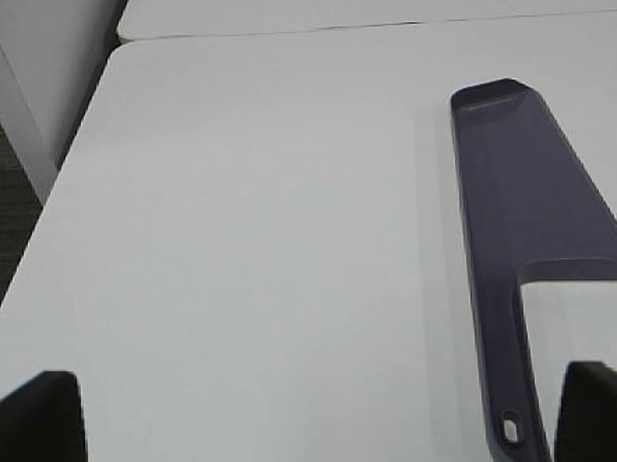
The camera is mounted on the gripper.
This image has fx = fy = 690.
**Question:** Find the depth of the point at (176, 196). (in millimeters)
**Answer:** About 524mm from the camera.

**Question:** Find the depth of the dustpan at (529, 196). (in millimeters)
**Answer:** About 493mm from the camera.

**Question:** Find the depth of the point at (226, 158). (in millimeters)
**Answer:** About 549mm from the camera.

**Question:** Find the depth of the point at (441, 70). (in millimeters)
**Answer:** About 606mm from the camera.

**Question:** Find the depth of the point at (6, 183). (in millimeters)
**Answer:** About 1495mm from the camera.

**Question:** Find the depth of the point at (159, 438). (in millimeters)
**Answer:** About 391mm from the camera.

